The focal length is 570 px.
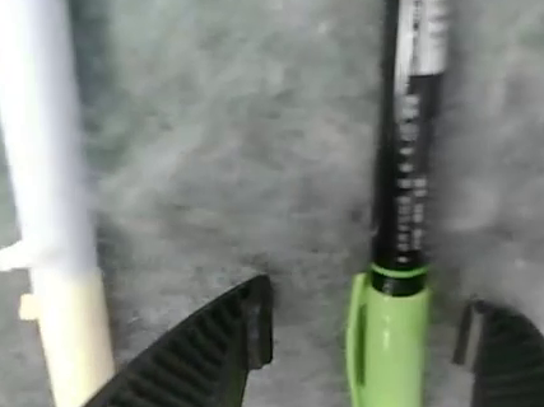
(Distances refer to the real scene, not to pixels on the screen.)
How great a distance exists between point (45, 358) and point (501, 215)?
4.01 inches

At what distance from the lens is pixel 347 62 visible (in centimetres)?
9.8

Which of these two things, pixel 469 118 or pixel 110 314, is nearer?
pixel 469 118

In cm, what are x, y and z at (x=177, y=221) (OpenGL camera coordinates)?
(-1.8, -0.4, -11.5)

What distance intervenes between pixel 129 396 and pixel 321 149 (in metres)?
0.053

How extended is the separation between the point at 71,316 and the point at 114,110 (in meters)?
0.042

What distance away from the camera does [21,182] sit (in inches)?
4.19

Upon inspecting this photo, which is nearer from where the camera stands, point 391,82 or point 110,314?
point 391,82

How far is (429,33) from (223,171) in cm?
4.4

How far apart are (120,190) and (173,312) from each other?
0.029 meters

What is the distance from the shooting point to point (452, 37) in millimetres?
95

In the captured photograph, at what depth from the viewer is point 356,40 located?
0.317 feet

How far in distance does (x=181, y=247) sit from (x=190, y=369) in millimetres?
26

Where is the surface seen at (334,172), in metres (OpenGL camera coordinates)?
(0.012, 0.006, -0.107)

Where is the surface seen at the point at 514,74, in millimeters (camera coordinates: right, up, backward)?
(42, 22, -96)

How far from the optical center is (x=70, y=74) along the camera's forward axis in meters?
0.103

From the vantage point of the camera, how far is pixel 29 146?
0.103m

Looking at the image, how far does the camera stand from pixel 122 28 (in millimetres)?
100

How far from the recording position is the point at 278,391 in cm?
13.1

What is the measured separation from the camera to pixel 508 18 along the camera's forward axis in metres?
0.092

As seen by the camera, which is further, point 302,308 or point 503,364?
point 302,308
